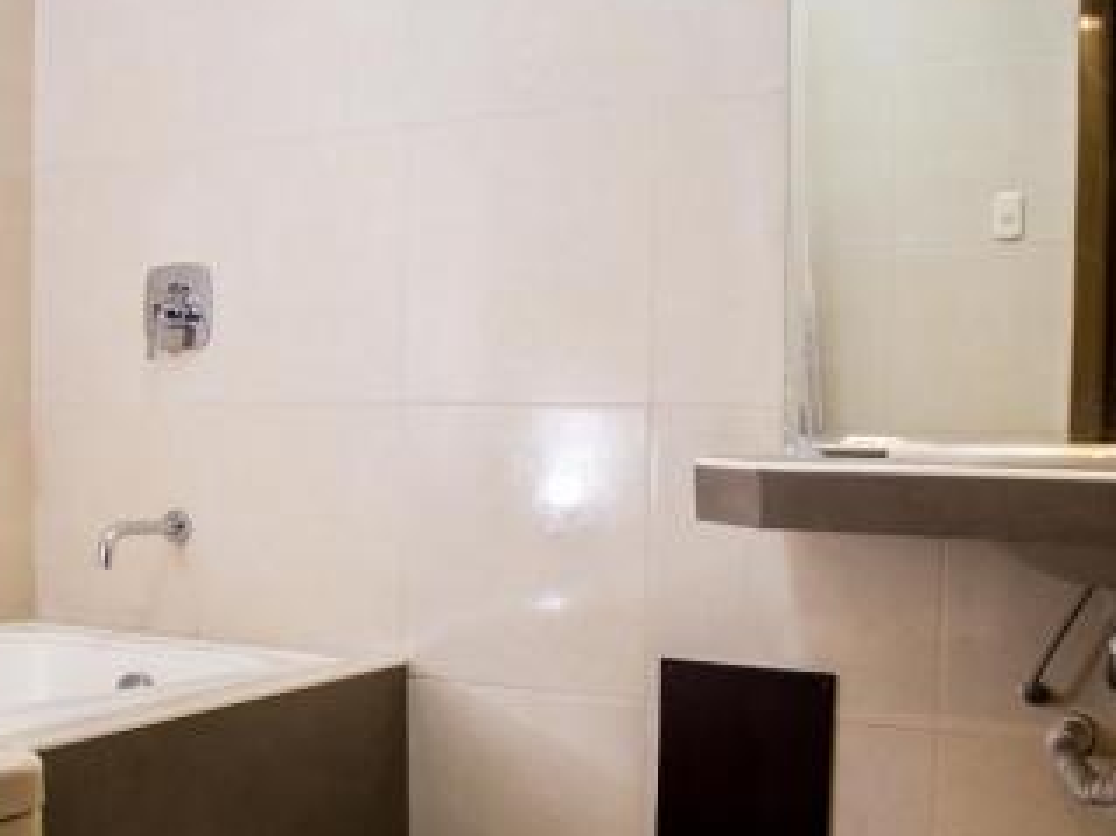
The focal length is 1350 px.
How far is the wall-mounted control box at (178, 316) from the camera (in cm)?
266.0
